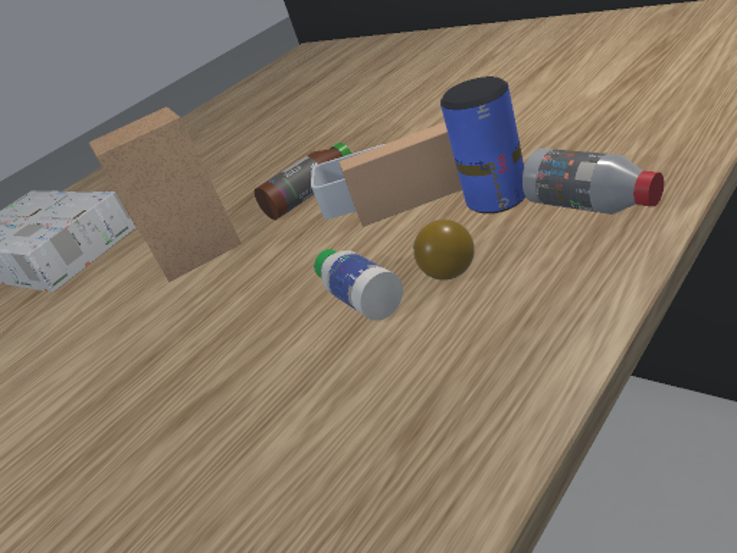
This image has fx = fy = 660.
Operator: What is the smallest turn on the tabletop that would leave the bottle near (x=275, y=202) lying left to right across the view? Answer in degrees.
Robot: 42°.
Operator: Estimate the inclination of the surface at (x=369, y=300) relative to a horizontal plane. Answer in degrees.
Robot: 89°.
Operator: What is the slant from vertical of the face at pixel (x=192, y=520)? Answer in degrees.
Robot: 90°.
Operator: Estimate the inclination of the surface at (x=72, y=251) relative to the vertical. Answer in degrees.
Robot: 0°.
